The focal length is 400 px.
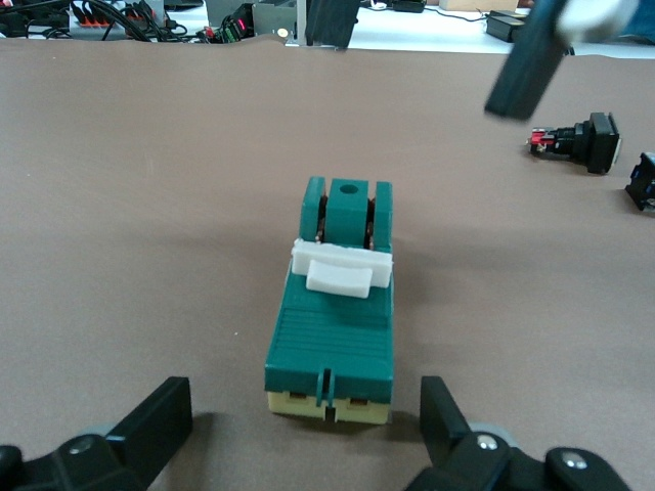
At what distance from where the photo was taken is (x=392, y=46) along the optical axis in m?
0.708

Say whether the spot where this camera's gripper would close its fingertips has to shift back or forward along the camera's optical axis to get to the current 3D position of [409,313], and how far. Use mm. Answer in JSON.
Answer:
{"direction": "forward", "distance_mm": 29}

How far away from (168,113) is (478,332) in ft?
1.179

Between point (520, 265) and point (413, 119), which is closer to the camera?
point (520, 265)

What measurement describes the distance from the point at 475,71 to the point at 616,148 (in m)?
0.303

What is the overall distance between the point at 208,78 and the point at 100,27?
1.106 ft

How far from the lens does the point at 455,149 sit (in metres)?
0.343

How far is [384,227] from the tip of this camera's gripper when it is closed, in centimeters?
8.0

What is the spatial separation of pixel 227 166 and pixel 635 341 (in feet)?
0.908

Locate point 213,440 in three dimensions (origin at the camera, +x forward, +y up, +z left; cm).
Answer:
(14.2, -6.8, 4.2)

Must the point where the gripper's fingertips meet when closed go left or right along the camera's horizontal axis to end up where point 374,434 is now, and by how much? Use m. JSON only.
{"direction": "right", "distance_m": 0.026}

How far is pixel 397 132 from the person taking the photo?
0.369 meters

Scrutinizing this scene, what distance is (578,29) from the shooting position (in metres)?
0.141

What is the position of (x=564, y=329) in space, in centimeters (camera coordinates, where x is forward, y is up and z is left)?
(18.7, -3.8, -11.1)

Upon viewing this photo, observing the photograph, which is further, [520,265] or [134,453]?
[520,265]

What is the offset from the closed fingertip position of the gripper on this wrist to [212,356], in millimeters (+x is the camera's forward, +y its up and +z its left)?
(6, 16, 41)

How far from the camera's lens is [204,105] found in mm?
413

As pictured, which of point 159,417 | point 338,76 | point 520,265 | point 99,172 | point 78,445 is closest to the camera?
point 78,445

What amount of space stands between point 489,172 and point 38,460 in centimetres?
31.3

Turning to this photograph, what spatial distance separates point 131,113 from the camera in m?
0.396

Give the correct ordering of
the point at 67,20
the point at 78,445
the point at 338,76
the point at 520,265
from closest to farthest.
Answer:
the point at 78,445 < the point at 520,265 < the point at 338,76 < the point at 67,20

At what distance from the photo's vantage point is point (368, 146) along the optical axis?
34.3 cm

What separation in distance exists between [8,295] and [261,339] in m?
0.131

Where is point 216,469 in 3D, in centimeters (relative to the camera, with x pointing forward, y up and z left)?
(13.4, -7.5, 3.9)

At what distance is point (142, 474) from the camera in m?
0.115

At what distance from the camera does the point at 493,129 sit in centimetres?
38.1

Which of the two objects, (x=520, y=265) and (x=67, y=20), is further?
(x=67, y=20)
